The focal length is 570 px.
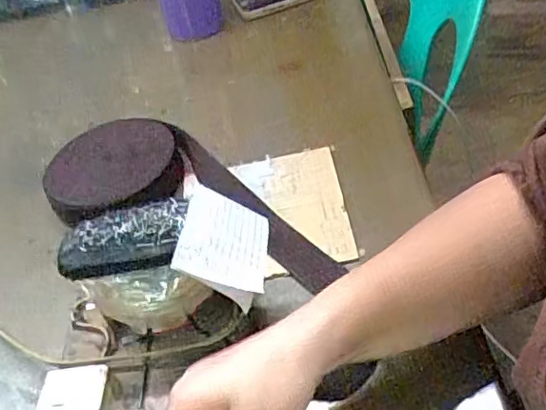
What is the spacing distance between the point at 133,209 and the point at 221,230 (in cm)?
6.3

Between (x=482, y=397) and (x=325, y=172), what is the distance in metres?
0.27

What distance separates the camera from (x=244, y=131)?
117.0 cm

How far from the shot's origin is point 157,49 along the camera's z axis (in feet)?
3.65

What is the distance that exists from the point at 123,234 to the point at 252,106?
780 millimetres

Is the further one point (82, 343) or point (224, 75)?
point (224, 75)

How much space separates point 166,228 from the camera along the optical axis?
37.9 cm

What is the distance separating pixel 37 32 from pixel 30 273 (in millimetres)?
614

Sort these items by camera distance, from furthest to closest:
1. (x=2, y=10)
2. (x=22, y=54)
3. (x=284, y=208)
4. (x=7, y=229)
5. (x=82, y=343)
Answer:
(x=22, y=54)
(x=2, y=10)
(x=7, y=229)
(x=284, y=208)
(x=82, y=343)

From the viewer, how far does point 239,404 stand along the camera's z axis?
304 mm

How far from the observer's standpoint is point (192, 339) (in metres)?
0.42

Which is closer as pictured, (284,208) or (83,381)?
(83,381)

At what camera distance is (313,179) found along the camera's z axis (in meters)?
0.58

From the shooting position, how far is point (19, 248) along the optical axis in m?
0.59

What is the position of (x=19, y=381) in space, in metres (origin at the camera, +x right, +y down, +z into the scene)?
(-0.200, 0.139, 0.451)

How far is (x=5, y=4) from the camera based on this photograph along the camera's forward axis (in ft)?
3.07

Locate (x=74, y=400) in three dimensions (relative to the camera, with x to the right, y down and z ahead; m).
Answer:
(-0.133, 0.132, 0.385)

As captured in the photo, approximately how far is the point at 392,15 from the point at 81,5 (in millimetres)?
590

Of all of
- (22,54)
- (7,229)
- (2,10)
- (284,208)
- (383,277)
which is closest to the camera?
(383,277)

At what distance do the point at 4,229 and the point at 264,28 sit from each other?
52.9 cm

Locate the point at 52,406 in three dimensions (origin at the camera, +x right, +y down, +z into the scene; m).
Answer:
(-0.147, 0.135, 0.383)

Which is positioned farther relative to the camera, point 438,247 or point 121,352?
point 121,352

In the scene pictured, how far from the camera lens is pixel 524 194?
1.221ft
